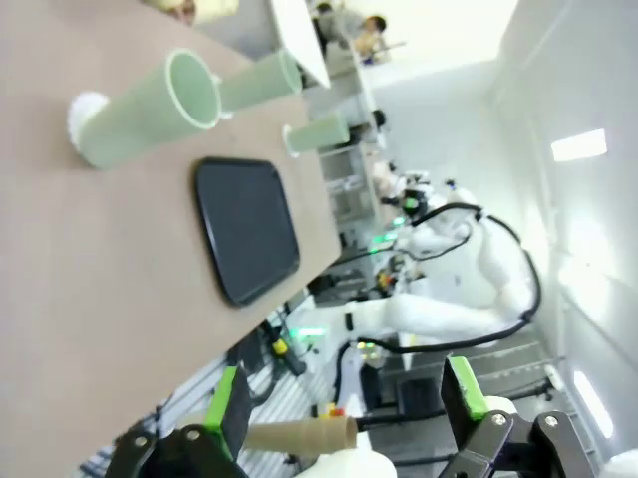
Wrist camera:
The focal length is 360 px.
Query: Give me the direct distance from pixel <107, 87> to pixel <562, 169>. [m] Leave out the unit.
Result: 4.27
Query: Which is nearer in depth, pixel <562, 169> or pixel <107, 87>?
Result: pixel <107, 87>
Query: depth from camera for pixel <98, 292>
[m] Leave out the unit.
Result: 0.34
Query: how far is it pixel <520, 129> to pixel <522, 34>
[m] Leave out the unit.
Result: 1.33
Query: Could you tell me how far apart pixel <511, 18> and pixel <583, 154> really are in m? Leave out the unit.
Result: 1.92
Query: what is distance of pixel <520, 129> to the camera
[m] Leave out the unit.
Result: 4.18
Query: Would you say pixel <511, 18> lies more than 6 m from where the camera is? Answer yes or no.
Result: no
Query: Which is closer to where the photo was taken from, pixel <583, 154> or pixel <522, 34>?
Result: pixel <583, 154>
